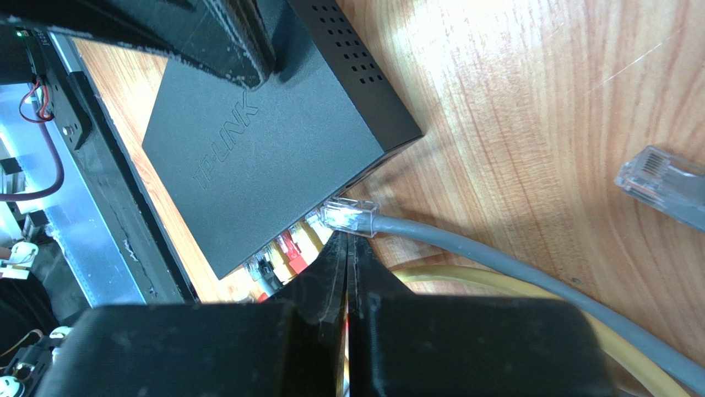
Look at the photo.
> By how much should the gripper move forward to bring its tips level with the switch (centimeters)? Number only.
2.4
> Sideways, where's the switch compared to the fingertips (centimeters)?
left 3.3
